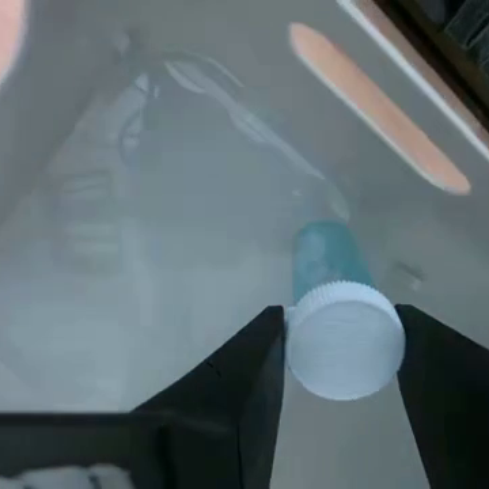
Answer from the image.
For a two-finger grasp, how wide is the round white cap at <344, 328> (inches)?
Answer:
About 1.0 inches across.
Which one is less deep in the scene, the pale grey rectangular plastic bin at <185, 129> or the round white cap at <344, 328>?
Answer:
It looks like the round white cap is nearer.
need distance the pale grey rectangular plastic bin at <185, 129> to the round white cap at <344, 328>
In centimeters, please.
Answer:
Estimated: 9.3 centimeters.
